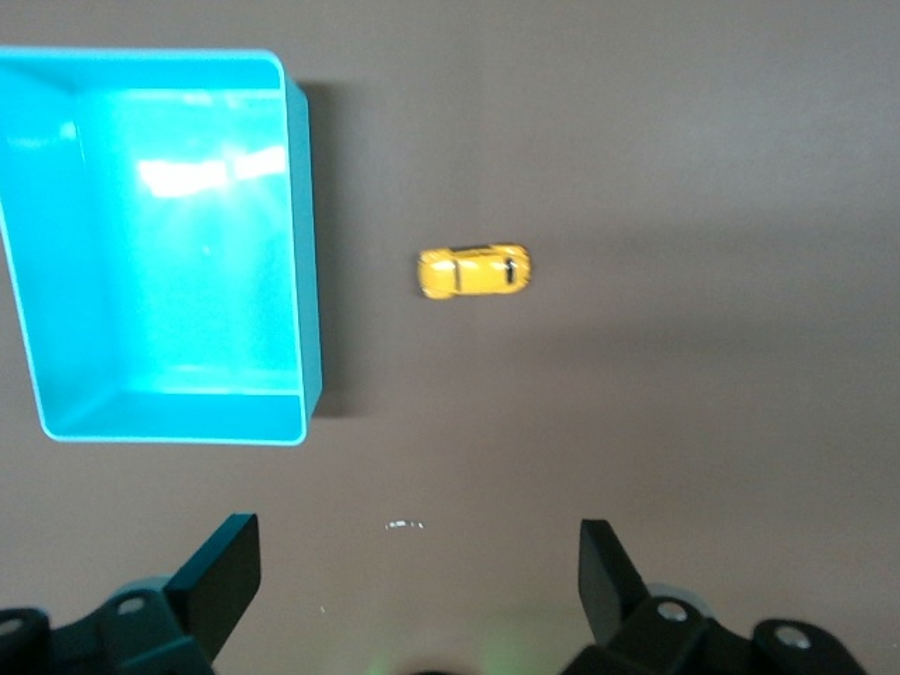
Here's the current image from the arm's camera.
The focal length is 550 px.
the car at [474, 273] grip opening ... 46 millimetres
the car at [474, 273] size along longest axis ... 111 millimetres
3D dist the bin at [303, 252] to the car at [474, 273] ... 159 millimetres
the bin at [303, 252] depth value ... 490 millimetres
